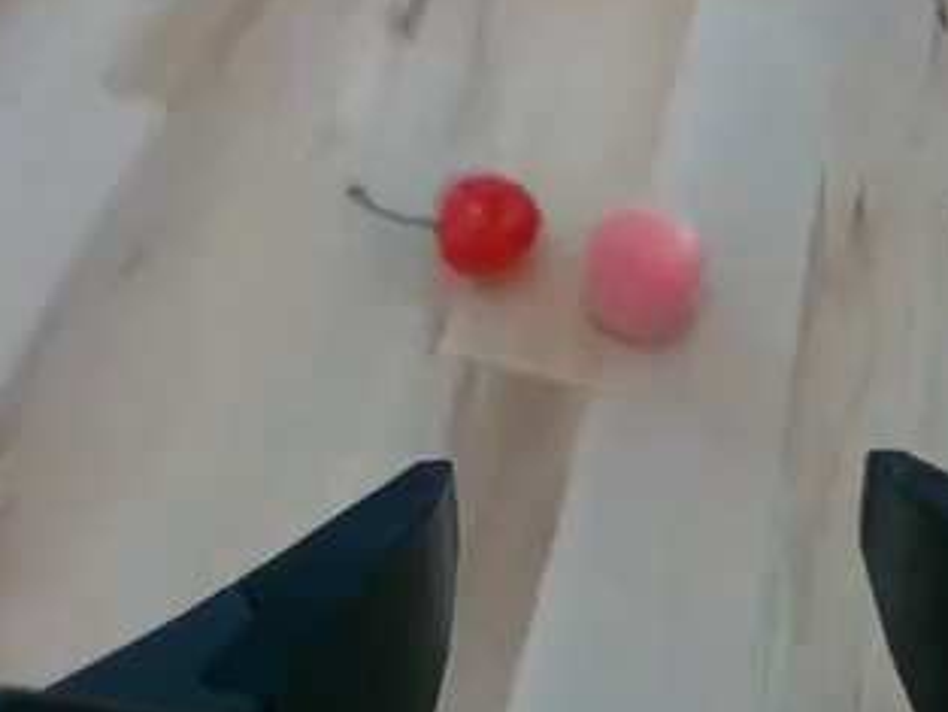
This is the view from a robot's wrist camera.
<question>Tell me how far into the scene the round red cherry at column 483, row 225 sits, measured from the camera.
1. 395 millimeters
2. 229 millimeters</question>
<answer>2.</answer>
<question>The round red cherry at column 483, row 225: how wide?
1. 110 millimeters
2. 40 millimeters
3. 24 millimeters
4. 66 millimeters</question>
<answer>3.</answer>
